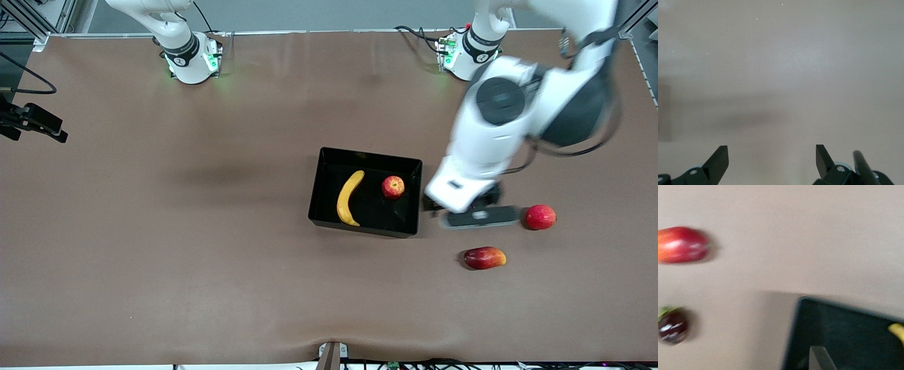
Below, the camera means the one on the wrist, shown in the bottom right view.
Input: Right or left: which way to slide the gripper toward the small dark fruit @ [672, 324]?
Output: Left
Input: Along the line the hand is pointing, how far ahead of the fingertips does the small dark fruit @ [672, 324] lie?
Output: 30.3 centimetres
